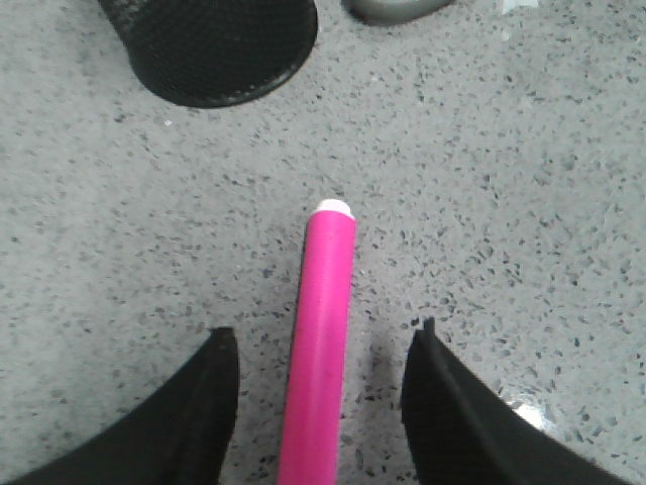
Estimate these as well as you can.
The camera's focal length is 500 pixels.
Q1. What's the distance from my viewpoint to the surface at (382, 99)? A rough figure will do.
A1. about 193 mm

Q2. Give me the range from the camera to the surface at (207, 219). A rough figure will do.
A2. about 177 mm

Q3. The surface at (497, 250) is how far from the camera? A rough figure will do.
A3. about 163 mm

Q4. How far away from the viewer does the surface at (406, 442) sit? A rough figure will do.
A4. about 141 mm

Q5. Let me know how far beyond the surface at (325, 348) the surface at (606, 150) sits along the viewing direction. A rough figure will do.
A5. about 38 mm

